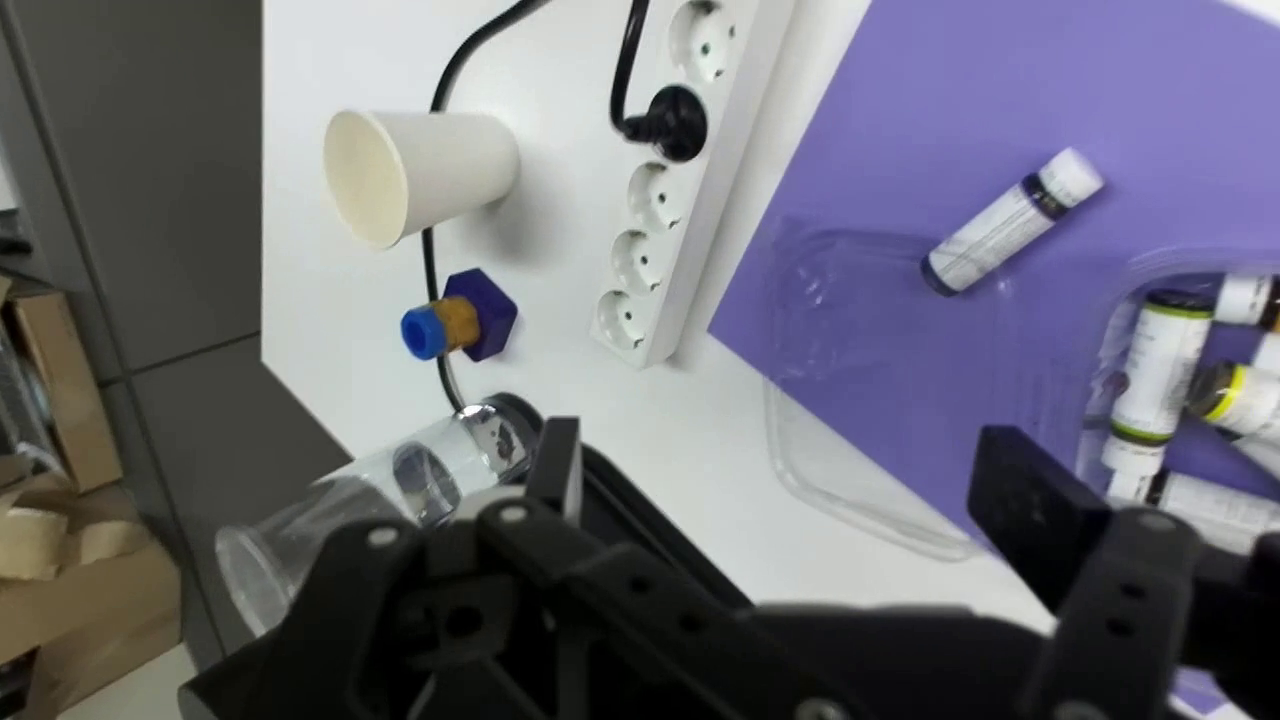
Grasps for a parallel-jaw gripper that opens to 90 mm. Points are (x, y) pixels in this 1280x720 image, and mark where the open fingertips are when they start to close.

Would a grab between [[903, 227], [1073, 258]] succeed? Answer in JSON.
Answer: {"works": true}

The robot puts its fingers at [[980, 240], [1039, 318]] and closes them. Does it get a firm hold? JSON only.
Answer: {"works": false, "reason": "finger_hits_object"}

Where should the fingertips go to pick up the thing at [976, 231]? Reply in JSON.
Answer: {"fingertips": [[975, 187], [1042, 261]]}

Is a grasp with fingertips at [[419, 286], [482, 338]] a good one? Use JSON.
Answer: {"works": true}

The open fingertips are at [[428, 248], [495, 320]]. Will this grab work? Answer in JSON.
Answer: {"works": false, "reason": "misses"}

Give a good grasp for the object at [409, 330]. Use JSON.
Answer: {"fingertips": [[433, 288], [463, 360]]}

